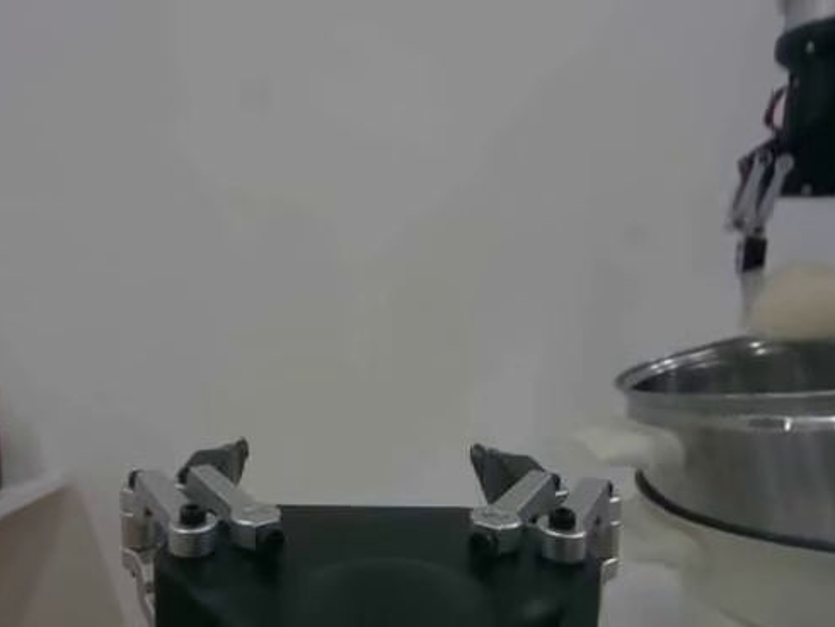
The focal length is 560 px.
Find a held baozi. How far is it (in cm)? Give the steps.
Position in the image: (808, 297)
Edges: (805, 267), (810, 338)
Apparent span = √((810 − 805)² + (338 − 267)²) = 71 px
Real span ≈ 5.0 cm
Depth = focal length × real span / apparent span = 560 × 5.0 / 71 = 39.4 cm
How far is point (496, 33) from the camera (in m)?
0.673
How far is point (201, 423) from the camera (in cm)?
71.4
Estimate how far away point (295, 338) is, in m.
0.698
